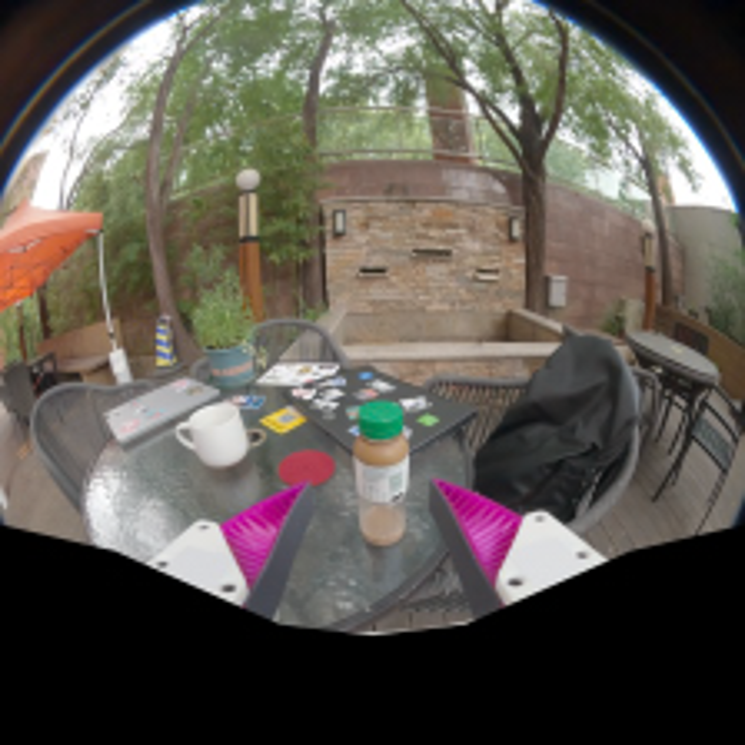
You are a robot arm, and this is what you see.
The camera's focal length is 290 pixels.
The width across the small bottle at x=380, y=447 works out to 4.6 centimeters.
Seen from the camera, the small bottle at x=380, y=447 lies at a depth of 24.8 centimeters.
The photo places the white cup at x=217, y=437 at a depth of 38.3 centimeters.
